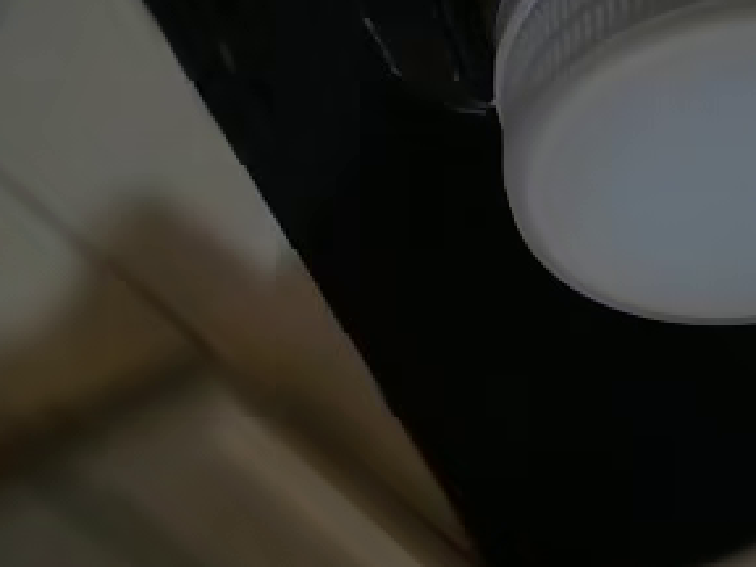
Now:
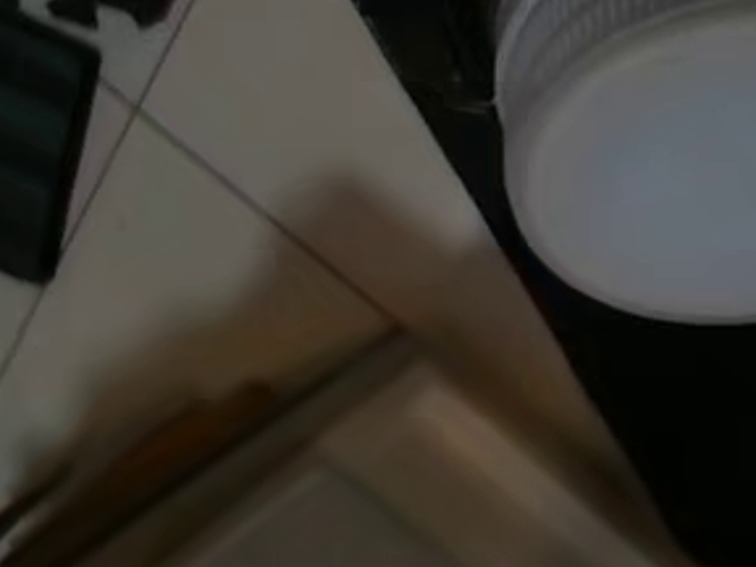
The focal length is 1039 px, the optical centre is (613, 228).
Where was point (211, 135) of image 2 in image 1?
[16, 153]
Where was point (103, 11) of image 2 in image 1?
out of view
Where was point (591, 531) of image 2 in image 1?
[391, 554]
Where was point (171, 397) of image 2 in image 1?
out of view
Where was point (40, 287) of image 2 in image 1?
out of view
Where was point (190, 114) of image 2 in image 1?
out of view
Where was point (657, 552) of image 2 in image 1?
out of view
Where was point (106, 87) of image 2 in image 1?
out of view
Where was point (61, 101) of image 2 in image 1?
out of view
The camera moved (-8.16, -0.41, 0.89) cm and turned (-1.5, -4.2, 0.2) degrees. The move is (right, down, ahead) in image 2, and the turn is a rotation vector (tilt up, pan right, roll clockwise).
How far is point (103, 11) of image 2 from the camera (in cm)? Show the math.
In image 1: out of view, so can't triangulate
Depth ≈ 77.1 cm
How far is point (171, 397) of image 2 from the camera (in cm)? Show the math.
In image 1: out of view, so can't triangulate
Depth ≈ 83.5 cm
